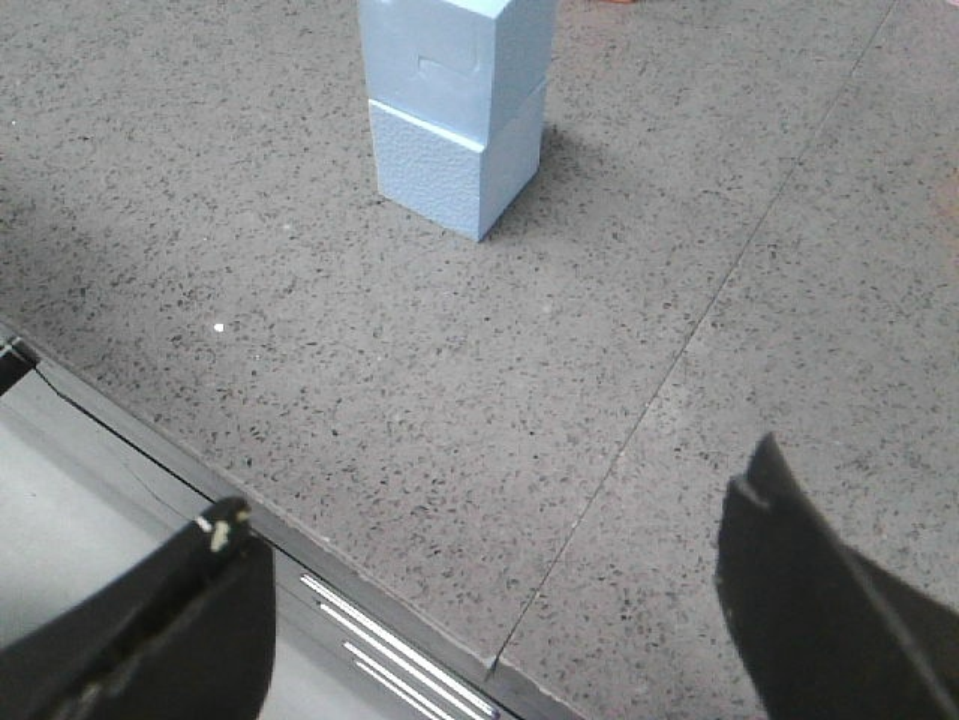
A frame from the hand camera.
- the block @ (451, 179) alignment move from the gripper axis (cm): 1.5 to the left / 2.3 up
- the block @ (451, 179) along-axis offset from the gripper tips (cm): 24.1
